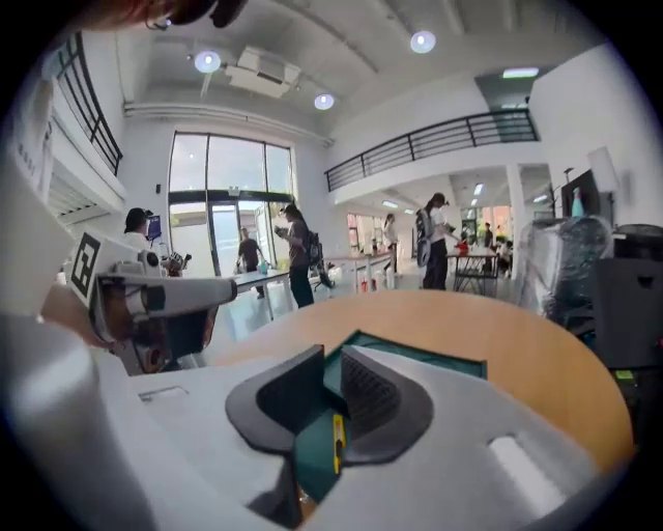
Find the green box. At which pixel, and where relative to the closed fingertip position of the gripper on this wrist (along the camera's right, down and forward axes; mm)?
(436, 357), offset (171, 93, 96)

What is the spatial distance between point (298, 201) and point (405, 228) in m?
5.037

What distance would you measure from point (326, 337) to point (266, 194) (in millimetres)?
4486

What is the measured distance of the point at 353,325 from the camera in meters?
0.494

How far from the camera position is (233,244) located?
11.449 ft

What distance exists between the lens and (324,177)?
16.349ft

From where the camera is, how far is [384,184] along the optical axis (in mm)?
3756

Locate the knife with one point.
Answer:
(337, 443)

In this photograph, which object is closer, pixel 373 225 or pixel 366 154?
pixel 366 154

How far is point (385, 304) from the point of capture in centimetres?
61.1

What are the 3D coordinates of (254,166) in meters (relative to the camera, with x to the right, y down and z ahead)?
(-2.172, -2.722, 3.593)

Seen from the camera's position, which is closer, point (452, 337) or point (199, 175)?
point (452, 337)

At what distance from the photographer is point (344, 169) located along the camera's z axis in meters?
4.536

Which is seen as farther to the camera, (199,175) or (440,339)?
(199,175)

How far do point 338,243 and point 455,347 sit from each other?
17.558 ft

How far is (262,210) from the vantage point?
400.1 cm

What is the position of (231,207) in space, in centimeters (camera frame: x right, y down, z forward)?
(-254.1, -144.3, 336.1)

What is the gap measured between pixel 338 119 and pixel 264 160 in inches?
112.86

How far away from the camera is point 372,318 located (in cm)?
51.5
